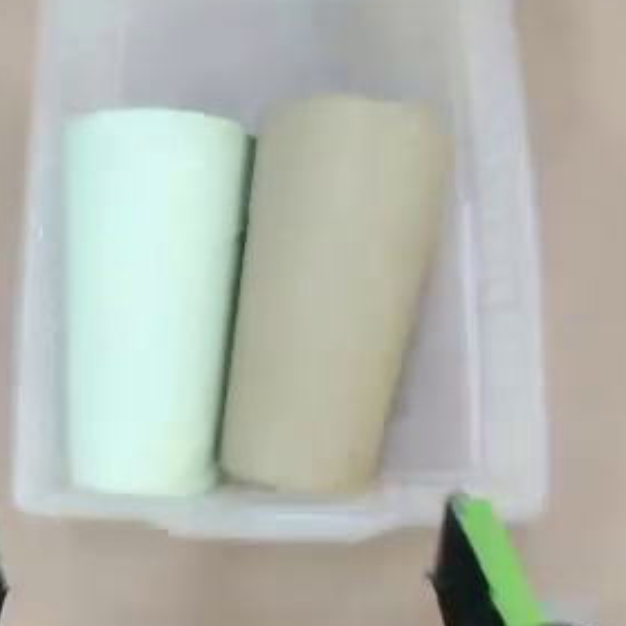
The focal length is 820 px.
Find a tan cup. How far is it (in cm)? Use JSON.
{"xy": [351, 173], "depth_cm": 30.3}
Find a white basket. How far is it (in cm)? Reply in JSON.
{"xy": [182, 5], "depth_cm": 46.7}
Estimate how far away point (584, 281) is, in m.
0.37
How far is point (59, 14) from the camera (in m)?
0.37
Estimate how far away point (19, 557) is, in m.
0.38
